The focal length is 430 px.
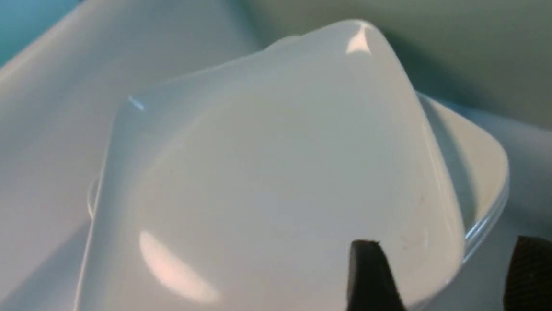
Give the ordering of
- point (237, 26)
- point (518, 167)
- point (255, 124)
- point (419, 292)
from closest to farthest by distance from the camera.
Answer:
point (419, 292), point (518, 167), point (255, 124), point (237, 26)

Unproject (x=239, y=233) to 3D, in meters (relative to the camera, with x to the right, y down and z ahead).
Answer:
(-0.025, 0.054, 0.299)

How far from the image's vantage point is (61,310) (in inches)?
14.35

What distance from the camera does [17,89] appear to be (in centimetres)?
34.5

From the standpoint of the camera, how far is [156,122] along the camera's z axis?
15.12 inches

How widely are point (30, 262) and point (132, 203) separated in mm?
134

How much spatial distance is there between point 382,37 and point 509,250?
0.181 m

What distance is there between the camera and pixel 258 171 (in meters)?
0.325

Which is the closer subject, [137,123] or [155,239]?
[155,239]

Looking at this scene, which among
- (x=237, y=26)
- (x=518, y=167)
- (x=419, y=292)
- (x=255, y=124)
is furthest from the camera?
(x=237, y=26)

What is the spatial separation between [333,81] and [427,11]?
86 mm

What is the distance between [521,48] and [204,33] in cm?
28.7

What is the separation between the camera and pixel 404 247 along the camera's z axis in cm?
24.6

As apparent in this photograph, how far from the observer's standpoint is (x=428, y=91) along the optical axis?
0.360 metres

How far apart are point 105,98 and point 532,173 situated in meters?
0.347

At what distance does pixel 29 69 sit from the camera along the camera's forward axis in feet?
1.132

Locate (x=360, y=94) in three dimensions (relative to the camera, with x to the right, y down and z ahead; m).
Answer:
(0.064, -0.047, 0.330)

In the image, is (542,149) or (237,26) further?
(237,26)

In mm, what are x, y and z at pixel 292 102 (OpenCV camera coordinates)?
(14, -43, 355)

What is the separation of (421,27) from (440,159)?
10.6 cm

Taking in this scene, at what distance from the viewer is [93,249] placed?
32.7cm

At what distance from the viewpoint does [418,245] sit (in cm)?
24.1

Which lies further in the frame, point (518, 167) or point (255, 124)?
point (255, 124)
